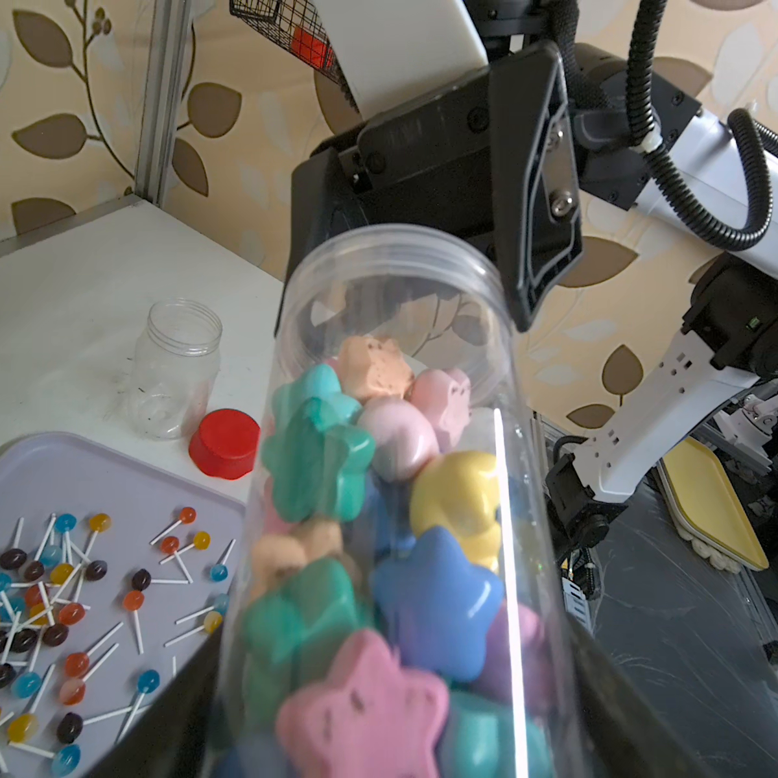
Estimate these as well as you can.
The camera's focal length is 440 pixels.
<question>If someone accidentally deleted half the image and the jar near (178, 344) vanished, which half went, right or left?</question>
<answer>Left</answer>
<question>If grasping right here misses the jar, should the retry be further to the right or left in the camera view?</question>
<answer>Left</answer>
